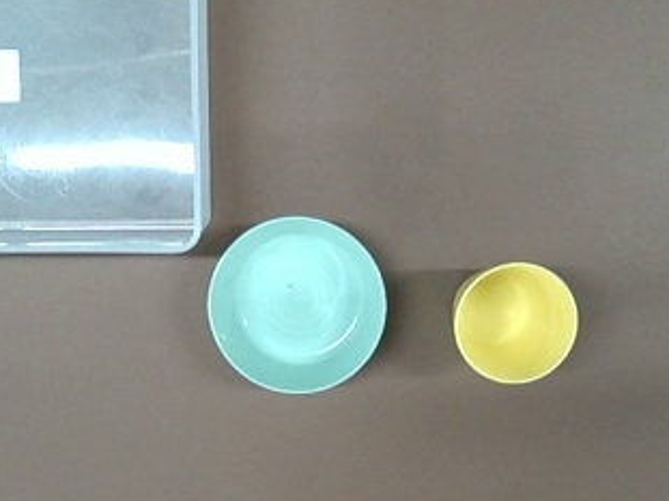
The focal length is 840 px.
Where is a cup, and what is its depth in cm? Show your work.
Position in the image: (515, 312)
Opposite edges: (454, 323), (577, 323)
Size in the image = 577 - 454 = 123 px
Physical size ≈ 8.1 cm
Distance = focal length × physical size / size in the image = 840 × 8.1 / 123 = 55.3 cm
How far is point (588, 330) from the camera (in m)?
0.603
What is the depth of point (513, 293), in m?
0.573
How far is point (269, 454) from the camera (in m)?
0.612
